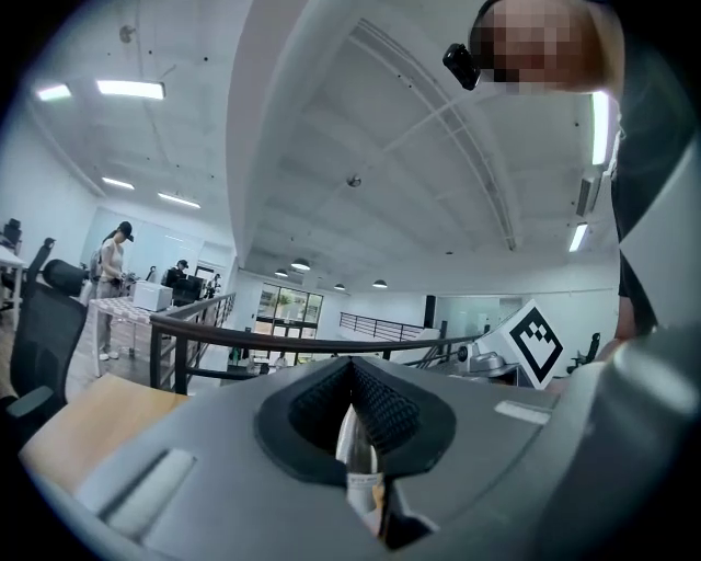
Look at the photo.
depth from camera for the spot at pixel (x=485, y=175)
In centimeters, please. ~185.6 centimeters
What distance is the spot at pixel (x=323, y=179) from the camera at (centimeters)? ~296.2 centimeters
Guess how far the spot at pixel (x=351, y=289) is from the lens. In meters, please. ~6.966 meters
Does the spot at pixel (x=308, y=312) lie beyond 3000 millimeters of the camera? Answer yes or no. yes
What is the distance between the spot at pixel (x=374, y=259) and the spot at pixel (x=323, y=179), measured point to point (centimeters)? ~410.3 centimeters
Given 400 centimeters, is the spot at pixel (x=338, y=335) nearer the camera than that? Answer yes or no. no
